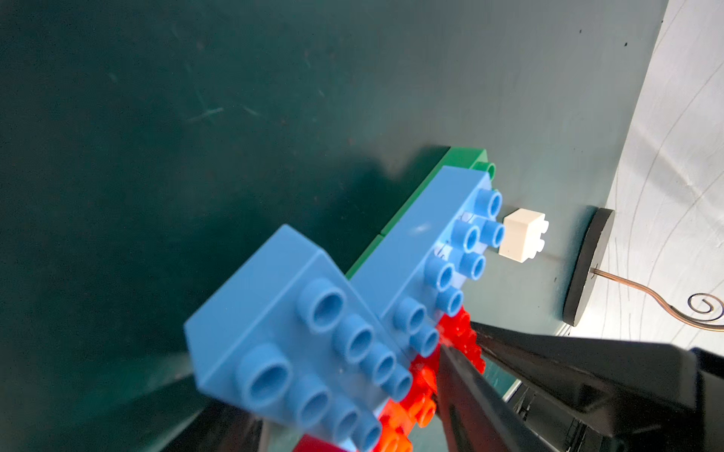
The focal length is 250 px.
1. Is the target, the blue brick seen at [411, 277], left or right of where the fingers are?
right
2. How far above or below the gripper's pointing line is the blue brick seen at [411, 277] in the wrist camera image?
up: 4.0 centimetres
3. please estimate depth for the blue brick seen at [411, 277]
7.6 centimetres
